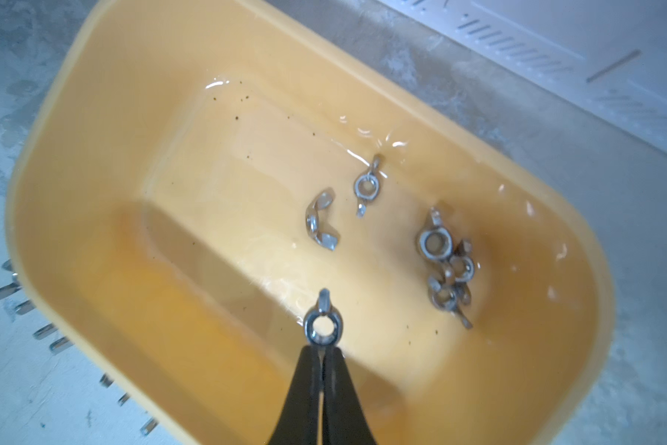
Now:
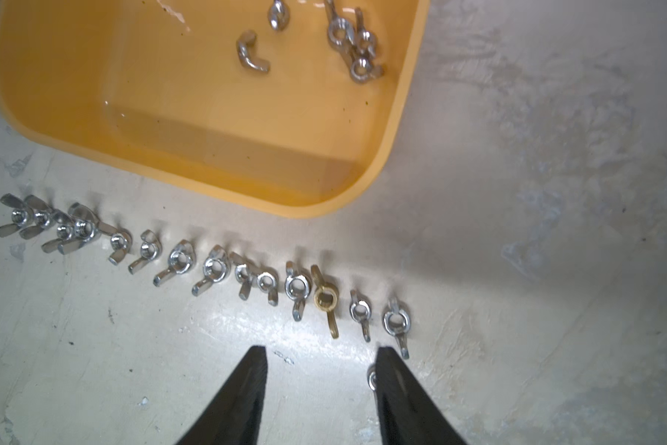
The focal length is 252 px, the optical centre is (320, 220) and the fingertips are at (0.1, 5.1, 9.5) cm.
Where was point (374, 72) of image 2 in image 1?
[457, 311]
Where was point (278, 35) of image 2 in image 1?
[360, 207]
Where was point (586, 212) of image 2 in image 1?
out of view
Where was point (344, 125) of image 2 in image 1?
[402, 345]
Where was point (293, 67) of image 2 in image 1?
[365, 253]
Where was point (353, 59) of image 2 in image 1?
[439, 278]
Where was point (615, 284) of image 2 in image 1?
out of view
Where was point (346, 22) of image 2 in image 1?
[447, 235]
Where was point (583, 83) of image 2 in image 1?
out of view
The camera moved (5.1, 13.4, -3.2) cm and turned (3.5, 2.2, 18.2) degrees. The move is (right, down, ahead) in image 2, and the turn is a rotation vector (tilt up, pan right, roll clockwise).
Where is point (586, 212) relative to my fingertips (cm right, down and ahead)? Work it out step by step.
In image 1: out of view, so can't triangulate
Depth ~ 17.8 cm
Right of the camera = (x - centre x) * depth / focal length = (586 - 320) * 17.8 / 252 = 18.8 cm
Down from the camera = (y - centre y) * depth / focal length = (212 - 220) * 17.8 / 252 = -0.6 cm
Offset = (right, down, depth) - fingertips = (18.8, -0.6, 17.8) - (0.1, 5.1, 9.5) = (18.7, -5.7, 8.3) cm
Is that point where the fingertips would close? no
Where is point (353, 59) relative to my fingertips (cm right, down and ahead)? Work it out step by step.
In image 1: (439, 278)
Lens distortion: small
Without the rotation = (439, 278) rotated by (-3.5, -2.2, -18.2) degrees = (443, 254)
Shift in y = 254 - 59 = 195 px
Pixels from centre = 254 - 220 = 34 px
Depth = (focal length * move down - pixels from centre * move ahead) / shift = (252 * 13.4 - 34 * (-3.2)) / 195 = (3376.8 - (-108.8)) / 195 = 3485.6 / 195 = 17.9 cm
Right of the camera ~ 2.3 cm
Down from the camera ~ -10.7 cm
Offset = (right, down, depth) - fingertips = (2.3, -10.7, 17.9) - (0.1, 5.1, 9.5) = (2.2, -15.8, 8.4) cm
Is that point where the fingertips would close? no
